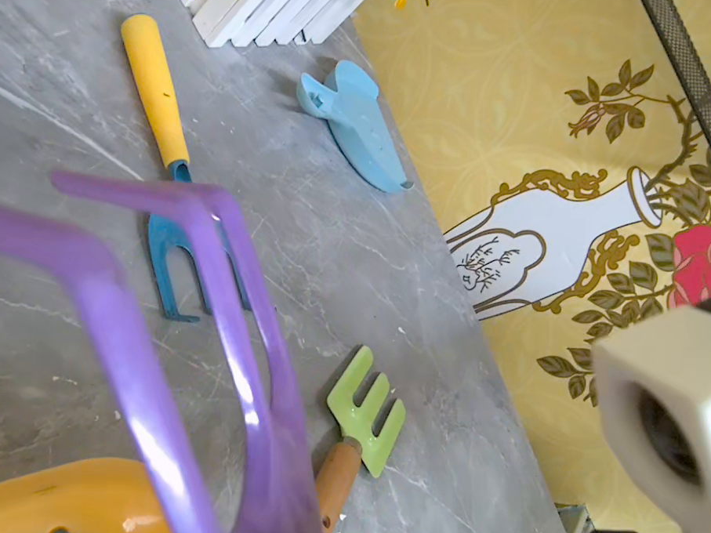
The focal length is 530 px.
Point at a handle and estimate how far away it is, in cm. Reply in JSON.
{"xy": [138, 30], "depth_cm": 35.6}
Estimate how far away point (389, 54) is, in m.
0.723
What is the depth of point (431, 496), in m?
0.448
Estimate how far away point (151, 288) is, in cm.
31.7
